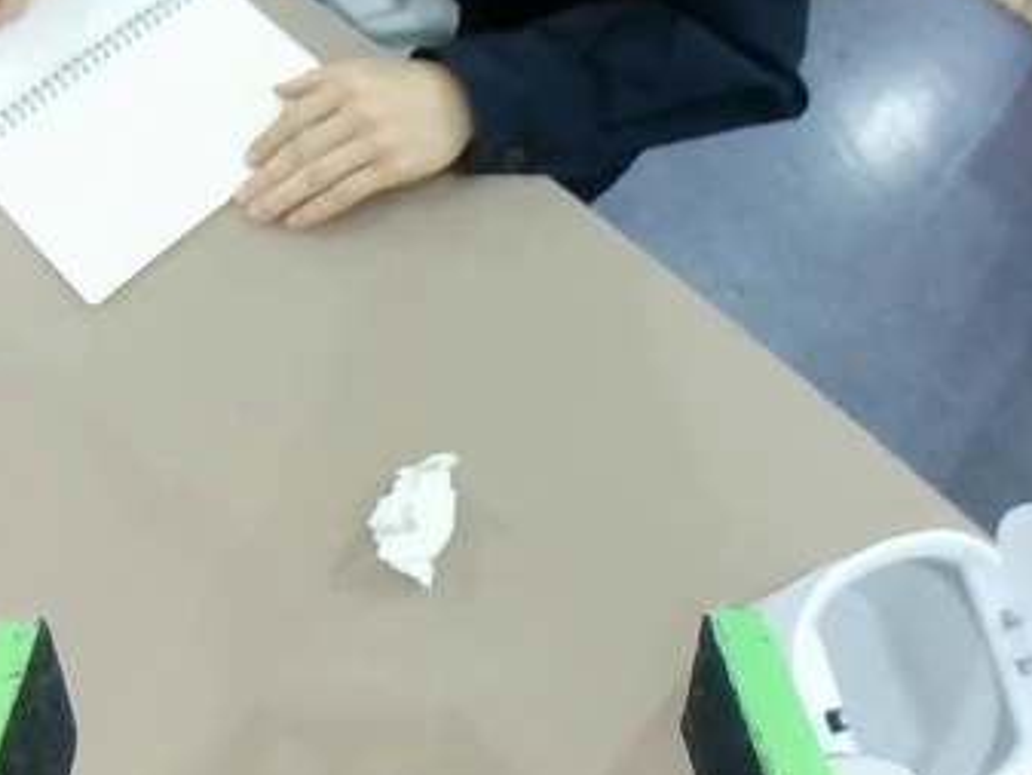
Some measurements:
In a frame centered on the small white paper wad at (408,522) with image x pointing right, is the x coordinate of the white spiral-bound notebook at (102,114) negative or positive?
Answer: Negative
Is the left half of the image free of the white spiral-bound notebook at (102,114)?
Answer: No
Reading the picture upward from its lower edge, which comes last, the small white paper wad at (408,522) or the white spiral-bound notebook at (102,114)?
Answer: The white spiral-bound notebook
